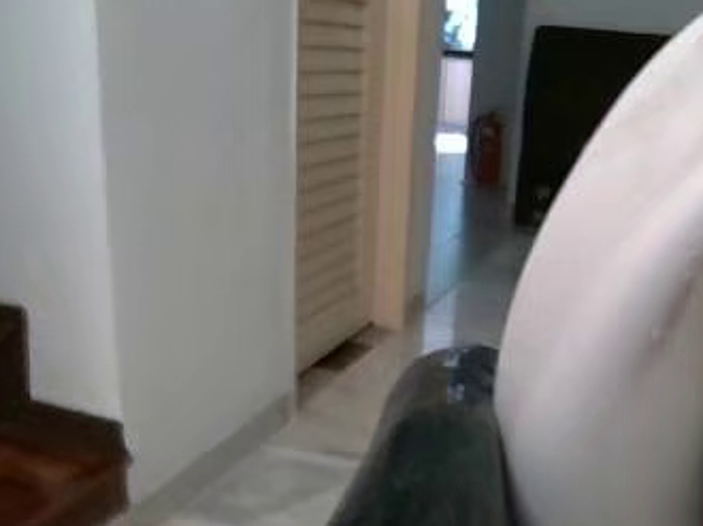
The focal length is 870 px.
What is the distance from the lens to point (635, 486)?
6.5 cm

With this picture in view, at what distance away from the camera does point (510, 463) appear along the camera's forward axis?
0.070m

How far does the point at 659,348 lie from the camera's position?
0.062m

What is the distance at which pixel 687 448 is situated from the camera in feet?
0.211

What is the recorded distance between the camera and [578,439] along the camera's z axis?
0.211ft
